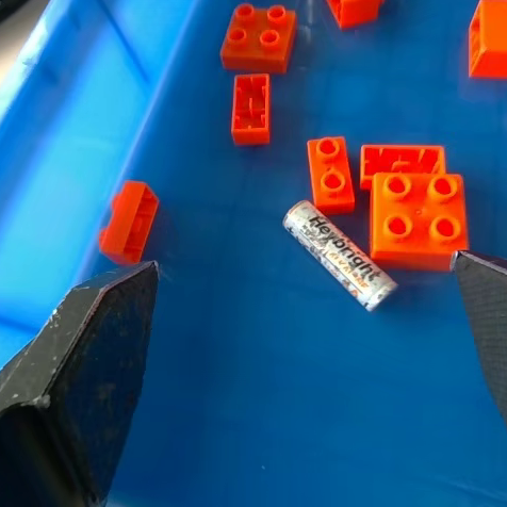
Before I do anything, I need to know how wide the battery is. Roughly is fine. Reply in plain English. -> To grasp the battery, the gripper must open about 13 millimetres.
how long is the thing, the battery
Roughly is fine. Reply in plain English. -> The actual length of the battery is close to 46 millimetres.
